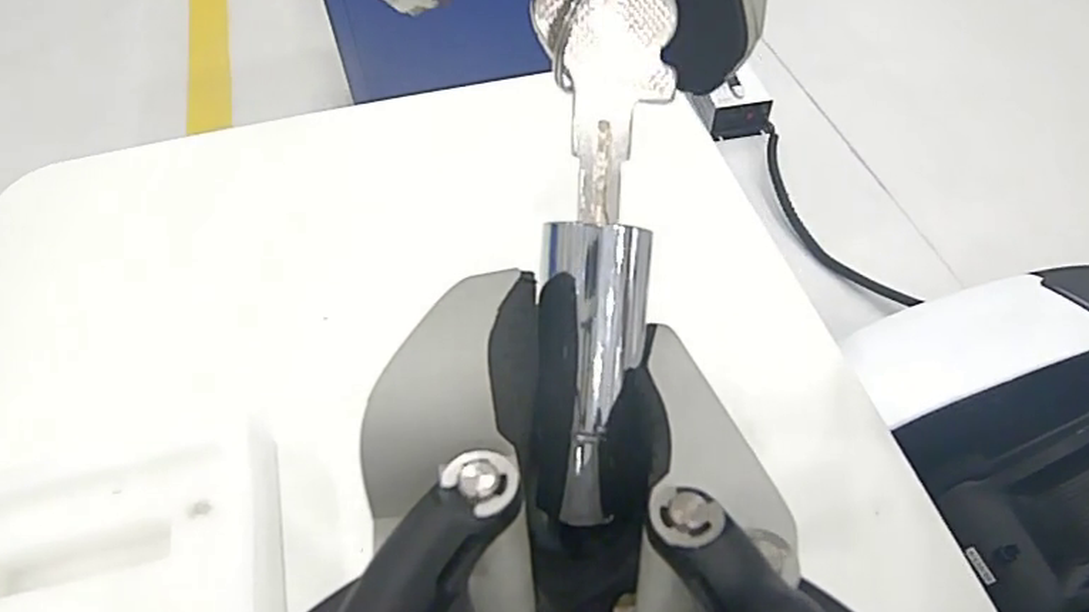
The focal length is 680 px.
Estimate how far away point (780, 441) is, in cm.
43.3
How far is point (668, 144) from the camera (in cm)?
59.3
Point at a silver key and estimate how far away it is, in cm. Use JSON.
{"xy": [602, 27], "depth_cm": 11.8}
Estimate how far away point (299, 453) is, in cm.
42.8
